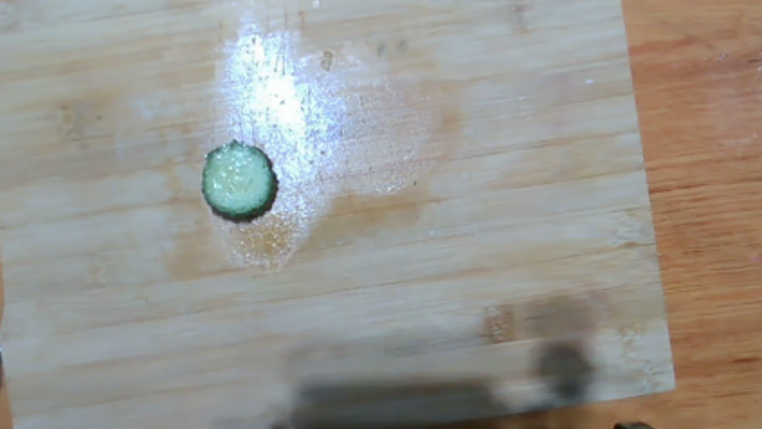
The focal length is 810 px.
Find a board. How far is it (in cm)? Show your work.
Position in the image: (433, 292)
Edges: (0, 247), (639, 148)
Span in pixels = sqrt((639 - 0)**2 + (247 - 148)**2) = 647 px
Actual span ~ 32.3 cm
Distance from the camera = focal length * actual span / span in pixels = 810 * 32.3 / 647 = 40.4 cm
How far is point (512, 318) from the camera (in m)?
0.41
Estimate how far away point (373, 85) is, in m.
0.41
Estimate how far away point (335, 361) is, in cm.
41.1
